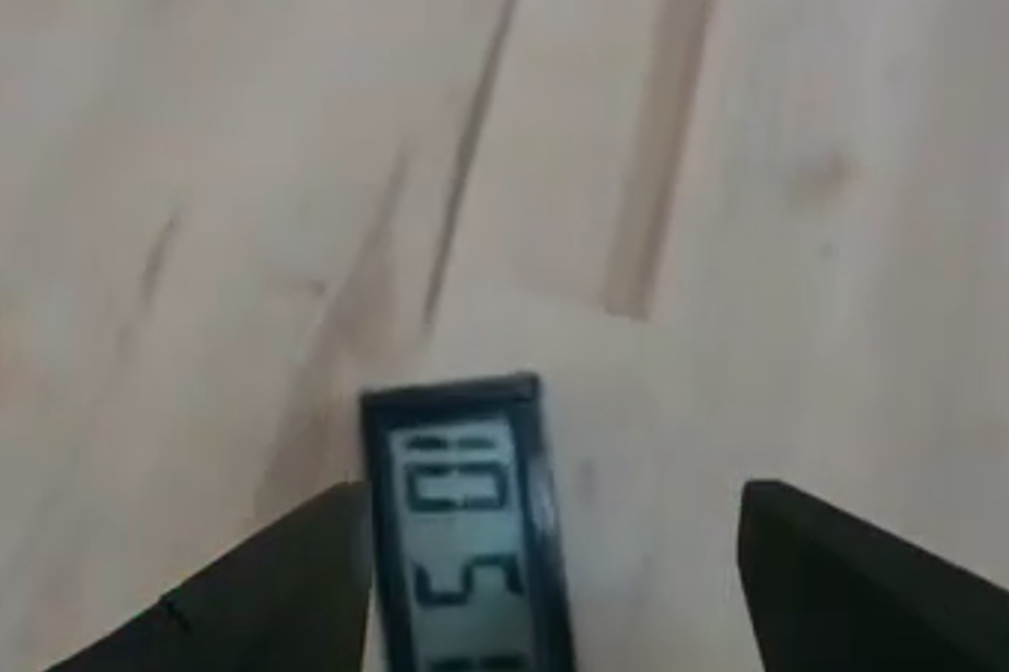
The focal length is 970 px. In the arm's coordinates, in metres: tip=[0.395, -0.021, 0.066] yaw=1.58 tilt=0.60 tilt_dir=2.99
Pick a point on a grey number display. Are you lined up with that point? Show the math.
Grey number display: at (474, 557)
Spot straight below the gripper: (495, 539)
Error right in the picture ≈ -0.004 m
Error up in the picture ≈ -0.003 m
Picture right, in the arm's axes = (cos(yaw), sin(yaw)) = (cos(1.58), sin(1.58)) = (-0.009, 1.000)
Picture up, in the arm's axes = (-sin(yaw), cos(yaw)) = (-1.000, -0.009)
Move = error right × picture right + error up × picture up = -0.004 × (-0.009, 1.000) + (-0.003) × (-1.000, -0.009) = (0.003, -0.004) m
New position = tip + move = (0.395, -0.021) + (0.003, -0.004) = (0.398, -0.025) m
Length of the move = √(0.003² + (-0.004)²) = 0.005 m
Lined up (within 0.02 m)? 0.005 < 0.02, so yes
